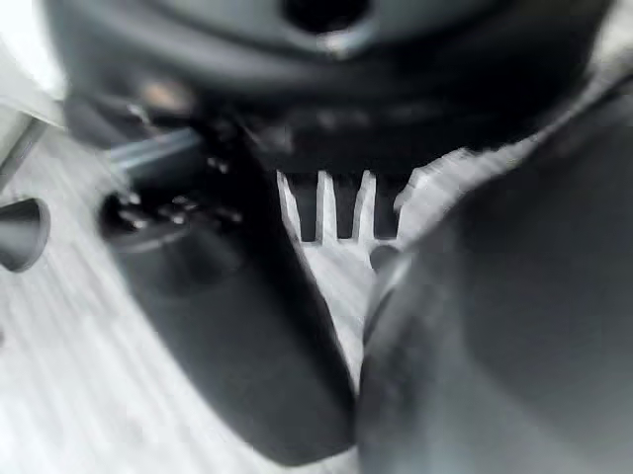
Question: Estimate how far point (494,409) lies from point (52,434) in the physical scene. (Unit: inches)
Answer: 47.0

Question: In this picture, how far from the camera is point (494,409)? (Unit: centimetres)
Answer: 9.3

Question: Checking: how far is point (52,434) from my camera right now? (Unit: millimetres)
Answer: 837

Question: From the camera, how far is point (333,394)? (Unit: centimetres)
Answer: 8.3

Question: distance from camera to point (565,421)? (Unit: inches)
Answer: 3.3

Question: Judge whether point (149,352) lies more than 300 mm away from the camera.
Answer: Yes

